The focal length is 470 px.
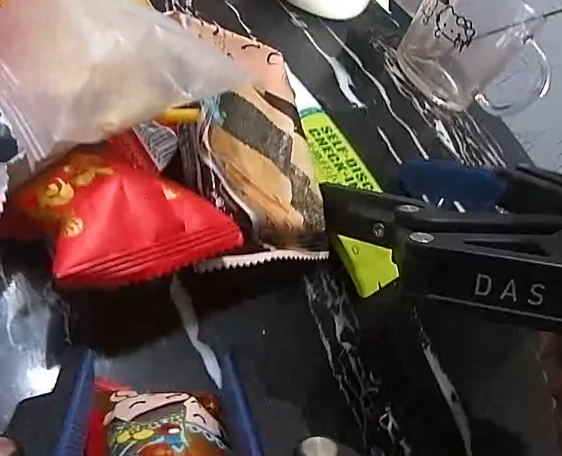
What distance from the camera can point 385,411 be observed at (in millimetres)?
162

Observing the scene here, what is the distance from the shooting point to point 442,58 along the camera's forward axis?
0.309m

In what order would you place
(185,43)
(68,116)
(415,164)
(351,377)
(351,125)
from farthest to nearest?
1. (351,125)
2. (415,164)
3. (351,377)
4. (185,43)
5. (68,116)

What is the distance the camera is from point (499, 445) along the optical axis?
0.592 ft

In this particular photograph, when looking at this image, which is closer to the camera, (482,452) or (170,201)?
(170,201)

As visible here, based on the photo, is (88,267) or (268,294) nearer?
(88,267)

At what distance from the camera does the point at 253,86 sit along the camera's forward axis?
6.67 inches

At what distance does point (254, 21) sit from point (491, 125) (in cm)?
22.3

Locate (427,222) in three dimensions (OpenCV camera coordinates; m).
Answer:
(0.044, -0.002, 0.135)

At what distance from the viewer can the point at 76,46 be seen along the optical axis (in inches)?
4.20

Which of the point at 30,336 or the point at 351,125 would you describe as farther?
the point at 351,125

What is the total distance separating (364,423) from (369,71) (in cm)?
24.2

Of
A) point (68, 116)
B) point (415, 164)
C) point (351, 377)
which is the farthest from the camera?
point (415, 164)

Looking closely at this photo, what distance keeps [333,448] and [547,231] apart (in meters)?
0.096

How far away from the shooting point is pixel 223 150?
0.486ft

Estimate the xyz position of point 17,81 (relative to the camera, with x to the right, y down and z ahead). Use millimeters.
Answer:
(-70, -42, 109)

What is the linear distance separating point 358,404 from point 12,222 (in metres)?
0.130

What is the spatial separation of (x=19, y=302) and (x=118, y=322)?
3.1cm

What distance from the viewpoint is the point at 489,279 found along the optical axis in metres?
0.120

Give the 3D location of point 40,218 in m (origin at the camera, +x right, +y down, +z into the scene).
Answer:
(-0.064, -0.003, 0.115)

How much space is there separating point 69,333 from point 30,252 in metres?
0.031

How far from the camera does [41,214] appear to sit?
0.114m

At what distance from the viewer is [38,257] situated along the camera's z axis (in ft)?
0.439
